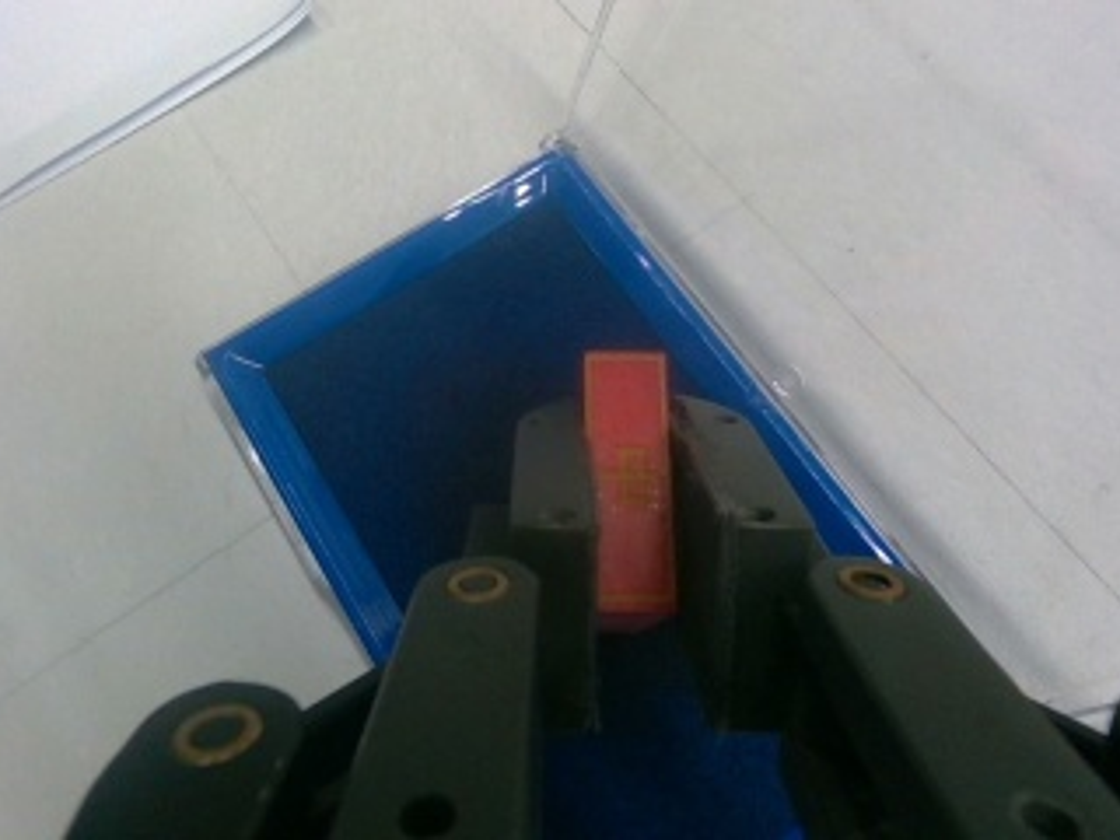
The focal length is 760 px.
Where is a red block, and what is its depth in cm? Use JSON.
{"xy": [628, 474], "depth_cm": 9.5}
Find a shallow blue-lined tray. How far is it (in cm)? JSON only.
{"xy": [376, 383], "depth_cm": 14.2}
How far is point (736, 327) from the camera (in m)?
0.16
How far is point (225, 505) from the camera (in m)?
0.15
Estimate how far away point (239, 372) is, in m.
0.14
